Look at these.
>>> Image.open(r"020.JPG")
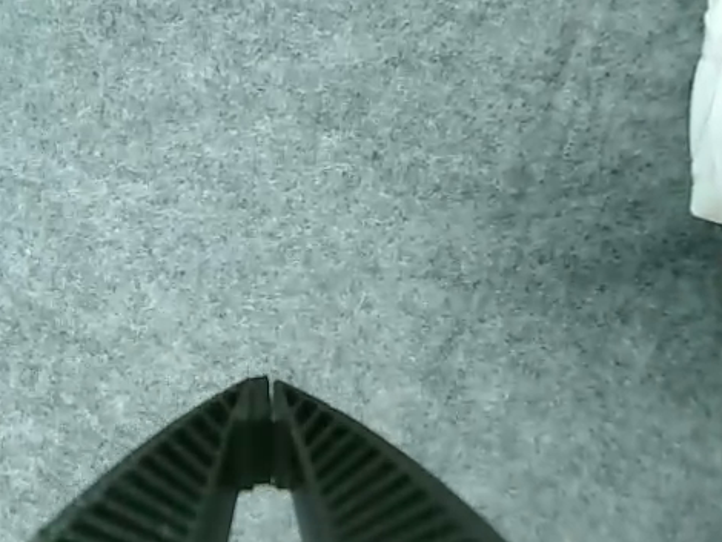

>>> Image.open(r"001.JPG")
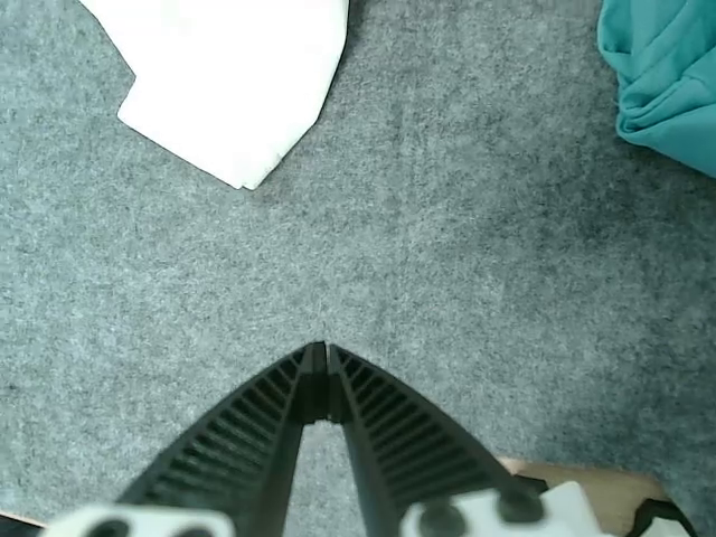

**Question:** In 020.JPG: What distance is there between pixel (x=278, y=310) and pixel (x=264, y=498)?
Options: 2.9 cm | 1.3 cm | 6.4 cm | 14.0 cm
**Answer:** 6.4 cm

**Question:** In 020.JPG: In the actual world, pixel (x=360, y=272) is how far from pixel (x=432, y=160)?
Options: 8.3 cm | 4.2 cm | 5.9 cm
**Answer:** 4.2 cm

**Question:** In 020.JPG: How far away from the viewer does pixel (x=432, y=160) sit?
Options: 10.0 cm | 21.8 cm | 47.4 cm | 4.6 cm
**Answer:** 21.8 cm

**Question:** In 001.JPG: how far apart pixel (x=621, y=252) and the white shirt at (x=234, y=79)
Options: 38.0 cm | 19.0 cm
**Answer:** 19.0 cm

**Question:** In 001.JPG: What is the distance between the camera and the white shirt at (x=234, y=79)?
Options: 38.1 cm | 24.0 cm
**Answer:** 24.0 cm

